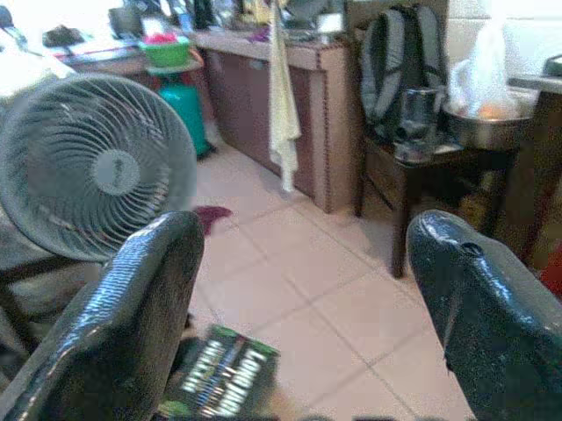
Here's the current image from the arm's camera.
depth diff the point at (423, 137) - the point at (162, 381) ... 87.1 cm
depth diff the point at (519, 208) - the point at (14, 122) ... 39.8 cm
depth diff the point at (347, 46) - the point at (90, 296) ... 117.7 cm
viewer distance to the point at (434, 31) ... 113.6 cm
distance from the point at (90, 296) to the point at (519, 208) ... 93.7 cm
